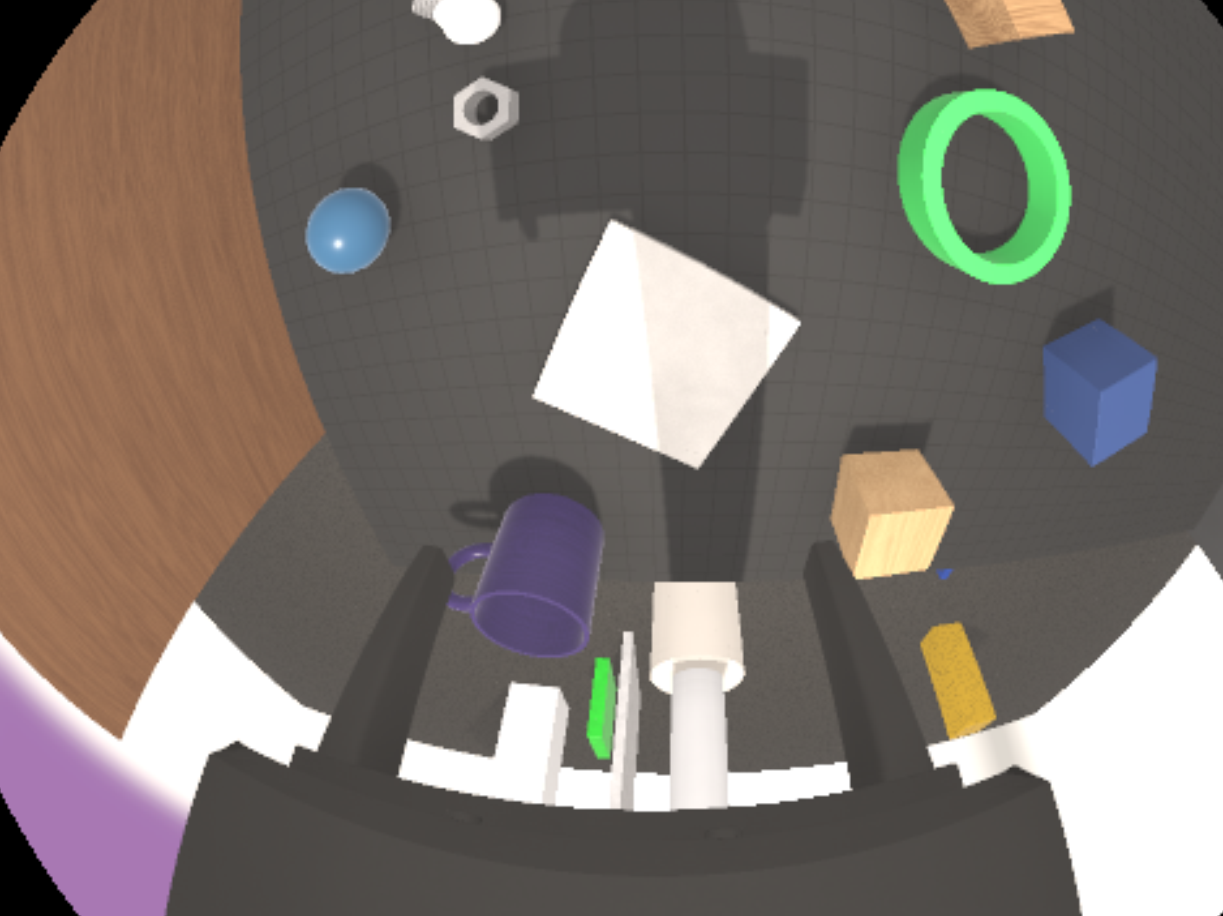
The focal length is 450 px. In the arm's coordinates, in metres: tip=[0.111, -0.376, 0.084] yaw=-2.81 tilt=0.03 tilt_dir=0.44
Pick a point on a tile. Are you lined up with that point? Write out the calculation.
Tile: at (661, 345)
Going straight down, the gripper lands at: (646, 347)
Error right in the image: about 0.008 m
Error up in the image: about 0.001 m
Image right, in the arm's axes = (cos(yaw), sin(yaw)) = (cos(-2.81), sin(-2.81)) = (-0.946, -0.326)
Image up, in the arm's axes = (-sin(yaw), cos(yaw)) = (0.326, -0.946)
Move = error right * image right + error up * image up = 0.008 * (-0.946, -0.326) + 0.001 * (0.326, -0.946) = (-0.007, -0.004) m
New position = tip + move = (0.111, -0.376) + (-0.007, -0.004) = (0.104, -0.380) m
Distance to move = sqrt((-0.007)^2 + (-0.004)^2) = 0.008 m
Lined up (within 0.02 m)? 0.008 < 0.02, so yes
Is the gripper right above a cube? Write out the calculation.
Cube: at (887, 512)
Going straight down, the gripper lands at: (646, 347)
Error right in the image: about 0.126 m
Error up in the image: about -0.069 m
Image right, in the arm's axes = (cos(yaw), sin(yaw)) = (cos(-2.81), sin(-2.81)) = (-0.946, -0.326)
Image up, in the arm's axes = (-sin(yaw), cos(yaw)) = (0.326, -0.946)
Move = error right * image right + error up * image up = 0.126 * (-0.946, -0.326) + (-0.069) * (0.326, -0.946) = (-0.142, 0.024) m
New position = tip + move = (0.111, -0.376) + (-0.142, 0.024) = (-0.031, -0.352) m
Distance to move = sqrt((-0.142)^2 + 0.024^2) = 0.144 m
Lined up (within 0.02 m)? 0.144 >= 0.02, so no
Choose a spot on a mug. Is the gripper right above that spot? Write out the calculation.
Mug: at (543, 567)
Going straight down, the gripper lands at: (646, 347)
Error right in the image: about -0.057 m
Error up in the image: about -0.102 m
Image right, in the arm's axes = (cos(yaw), sin(yaw)) = (cos(-2.81), sin(-2.81)) = (-0.946, -0.326)
Image up, in the arm's axes = (-sin(yaw), cos(yaw)) = (0.326, -0.946)
Move = error right * image right + error up * image up = -0.057 * (-0.946, -0.326) + (-0.102) * (0.326, -0.946) = (0.021, 0.115) m
New position = tip + move = (0.111, -0.376) + (0.021, 0.115) = (0.132, -0.261) m
Distance to move = sqrt(0.021^2 + 0.115^2) = 0.117 m
Lined up (within 0.02 m)? 0.117 >= 0.02, so no
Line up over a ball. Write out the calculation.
Ball: at (348, 230)
Going straight down, the gripper lands at: (646, 347)
Error right in the image: about -0.126 m
Error up in the image: about 0.080 m
Image right, in the arm's axes = (cos(yaw), sin(yaw)) = (cos(-2.81), sin(-2.81)) = (-0.946, -0.326)
Image up, in the arm's axes = (-sin(yaw), cos(yaw)) = (0.326, -0.946)
Move = error right * image right + error up * image up = -0.126 * (-0.946, -0.326) + 0.080 * (0.326, -0.946) = (0.145, -0.035) m
New position = tip + move = (0.111, -0.376) + (0.145, -0.035) = (0.256, -0.411) m
Distance to move = sqrt(0.145^2 + (-0.035)^2) = 0.149 m
Lined up already (within 0.02 m)? 0.149 >= 0.02, so no
